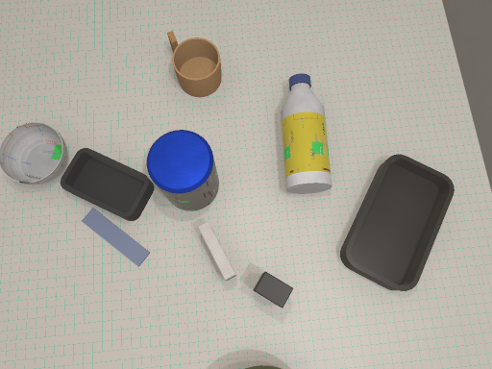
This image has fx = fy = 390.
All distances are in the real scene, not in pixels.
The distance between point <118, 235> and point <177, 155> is 16 cm.
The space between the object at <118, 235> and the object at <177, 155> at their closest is 7 cm.
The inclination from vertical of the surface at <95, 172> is 90 deg.
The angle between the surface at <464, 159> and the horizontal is 0 deg.
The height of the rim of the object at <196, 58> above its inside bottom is 4 cm.
